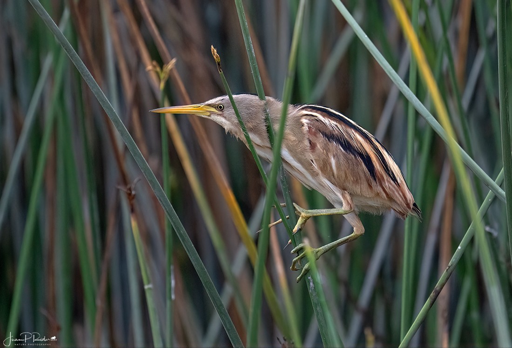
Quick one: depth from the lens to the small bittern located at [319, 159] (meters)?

Roughly 0.824 m from the viewpoint.

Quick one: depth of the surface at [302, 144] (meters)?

Roughly 0.826 m from the viewpoint.

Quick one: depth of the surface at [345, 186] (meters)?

Roughly 0.825 m from the viewpoint.

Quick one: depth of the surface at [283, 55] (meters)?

Roughly 1.022 m from the viewpoint.

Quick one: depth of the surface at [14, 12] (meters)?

Roughly 0.980 m from the viewpoint.

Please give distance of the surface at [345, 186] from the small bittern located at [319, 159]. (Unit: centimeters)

roughly 3.9 cm

